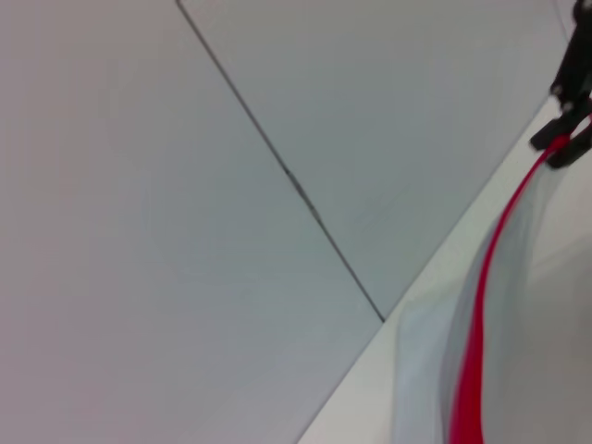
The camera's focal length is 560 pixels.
### If I'm looking through this camera, how far away is the spot at (47, 207)? No need to be exact.
33 cm.

### Distance of the zipper at (481, 315) relative to the spot at (145, 113)? No need to be exact.
30 cm.

### what is distance of the zipper at (481, 315) to the camera
No need to be exact.
45 cm.

